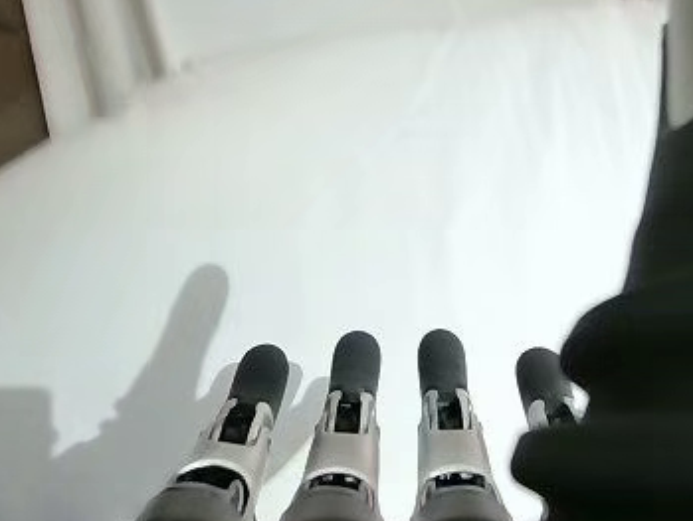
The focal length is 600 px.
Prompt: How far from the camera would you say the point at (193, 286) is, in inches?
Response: 11.3 inches

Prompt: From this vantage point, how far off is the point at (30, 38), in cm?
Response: 54.2 centimetres

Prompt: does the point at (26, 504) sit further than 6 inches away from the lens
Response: Yes

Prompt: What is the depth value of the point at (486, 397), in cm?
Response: 32.5 centimetres

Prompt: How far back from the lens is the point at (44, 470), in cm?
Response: 25.3 centimetres

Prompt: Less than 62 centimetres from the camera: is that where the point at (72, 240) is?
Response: Yes

